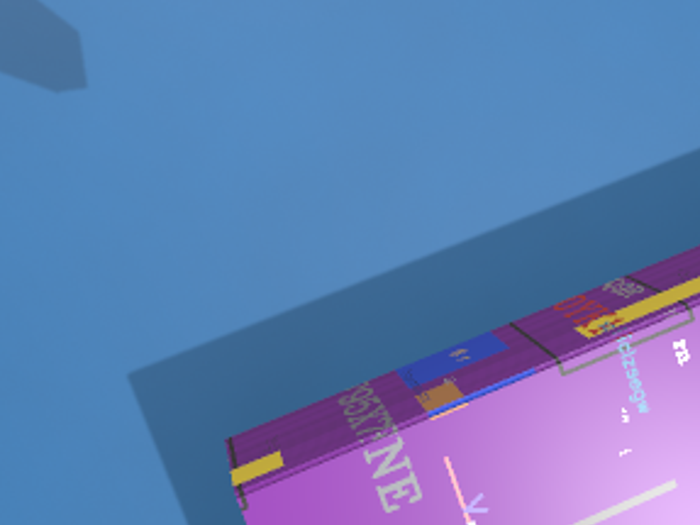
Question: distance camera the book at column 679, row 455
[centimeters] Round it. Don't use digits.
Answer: Twenty-four centimetres

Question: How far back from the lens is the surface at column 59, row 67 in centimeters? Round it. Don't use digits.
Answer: Twenty-three centimetres

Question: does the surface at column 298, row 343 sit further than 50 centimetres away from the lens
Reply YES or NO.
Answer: NO

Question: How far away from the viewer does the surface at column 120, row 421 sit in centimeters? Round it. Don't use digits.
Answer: Twenty-five centimetres

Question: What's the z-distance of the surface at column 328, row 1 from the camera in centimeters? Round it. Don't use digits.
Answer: Twenty-four centimetres

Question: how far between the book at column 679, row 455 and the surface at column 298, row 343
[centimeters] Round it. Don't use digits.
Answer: Nine centimetres

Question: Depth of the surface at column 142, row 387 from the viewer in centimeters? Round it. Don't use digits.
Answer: Twenty-five centimetres

